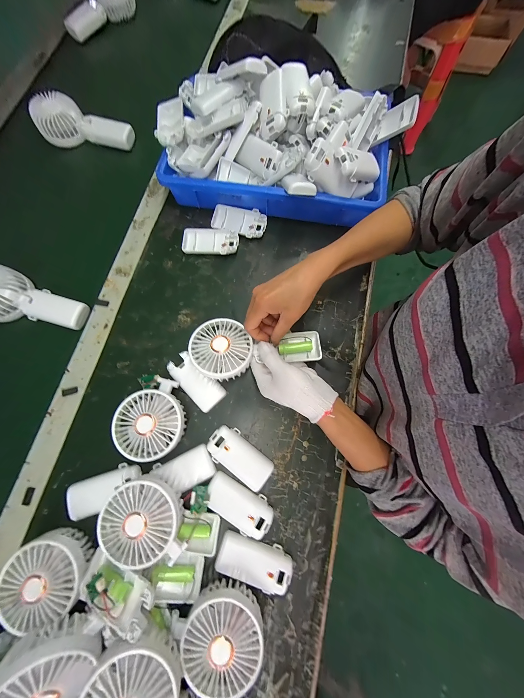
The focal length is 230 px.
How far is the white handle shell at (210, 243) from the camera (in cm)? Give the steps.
Edge pixels: (182, 241), (239, 242)
Physical size ≈ 9.9 cm
Size in pixels = sqrt((239 - 182)^2 + (242 - 241)^2) = 57 px
Distance = focal length * physical size / size in pixels = 230 * 9.9 / 57 = 39.9 cm
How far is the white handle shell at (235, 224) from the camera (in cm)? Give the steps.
Edge pixels: (213, 213), (266, 228)
Physical size ≈ 9.7 cm
Size in pixels = sqrt((266 - 213)^2 + (228 - 213)^2) = 55 px
Distance = focal length * physical size / size in pixels = 230 * 9.7 / 55 = 40.6 cm
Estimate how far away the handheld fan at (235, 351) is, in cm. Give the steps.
Edge pixels: (190, 360), (317, 333)
Physical size ≈ 18.8 cm
Size in pixels = sqrt((317 - 190)^2 + (360 - 333)^2) = 130 px
Distance = focal length * physical size / size in pixels = 230 * 18.8 / 130 = 33.3 cm
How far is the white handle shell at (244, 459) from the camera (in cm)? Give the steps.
Edge pixels: (211, 435), (268, 479)
Physical size ≈ 10.0 cm
Size in pixels = sqrt((268 - 211)^2 + (479 - 435)^2) = 72 px
Distance = focal length * physical size / size in pixels = 230 * 10.0 / 72 = 31.9 cm
